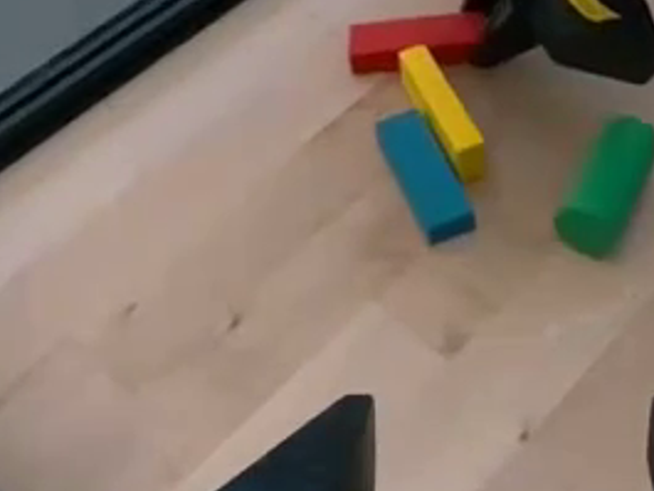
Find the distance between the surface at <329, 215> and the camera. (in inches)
That's 15.5 in.
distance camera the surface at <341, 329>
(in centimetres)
35.5 cm from the camera.
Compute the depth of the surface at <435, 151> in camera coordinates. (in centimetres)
Approximately 38.6 cm.
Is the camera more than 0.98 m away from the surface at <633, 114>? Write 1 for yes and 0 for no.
0
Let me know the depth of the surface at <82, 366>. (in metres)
Close to 0.368 m.
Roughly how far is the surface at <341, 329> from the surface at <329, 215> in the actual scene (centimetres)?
My estimate is 6.4 cm.
